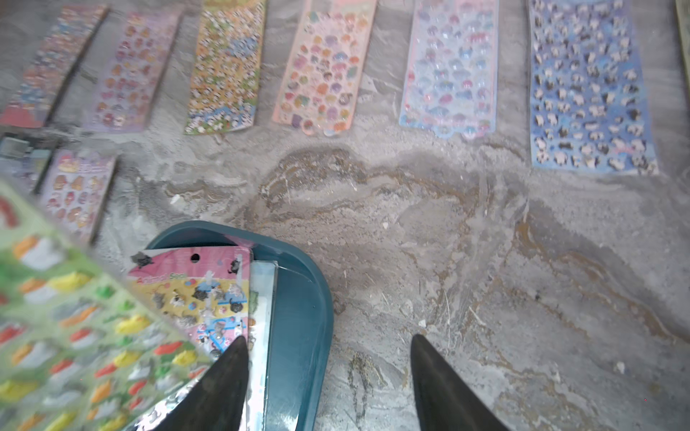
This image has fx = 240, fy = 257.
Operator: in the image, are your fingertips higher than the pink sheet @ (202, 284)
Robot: No
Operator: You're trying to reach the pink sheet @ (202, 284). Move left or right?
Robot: Left
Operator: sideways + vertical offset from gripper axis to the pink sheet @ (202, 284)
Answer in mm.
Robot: 117 mm to the left, then 63 mm down
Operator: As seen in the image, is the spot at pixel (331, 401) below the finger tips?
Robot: Yes
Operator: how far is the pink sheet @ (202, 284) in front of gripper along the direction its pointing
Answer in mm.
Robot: 104 mm
